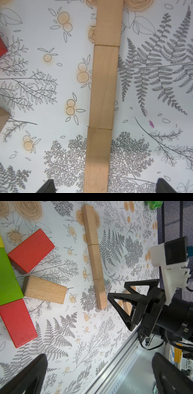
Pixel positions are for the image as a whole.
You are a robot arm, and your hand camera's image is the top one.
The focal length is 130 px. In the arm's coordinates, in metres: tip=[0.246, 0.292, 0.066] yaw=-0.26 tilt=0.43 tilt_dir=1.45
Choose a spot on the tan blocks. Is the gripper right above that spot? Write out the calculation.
Tan blocks: at (105, 86)
Where the gripper would land: (106, 161)
Error right in the image ≈ -0.003 m
Error up in the image ≈ 0.070 m
Image right, in the arm's axes = (cos(yaw), sin(yaw)) = (cos(-0.26), sin(-0.26)) = (0.966, -0.257)
Image up, in the arm's axes = (-sin(yaw), cos(yaw)) = (0.257, 0.966)
Move = error right × image right + error up × image up = -0.003 × (0.966, -0.257) + 0.070 × (0.257, 0.966) = (0.015, 0.068) m
Target = tip + move = (0.246, 0.292) + (0.015, 0.068) = (0.261, 0.360) m
Distance to move = √(0.015² + 0.068²) = 0.070 m
Lined up (within 0.02 m)? 0.070 ≥ 0.02, so no
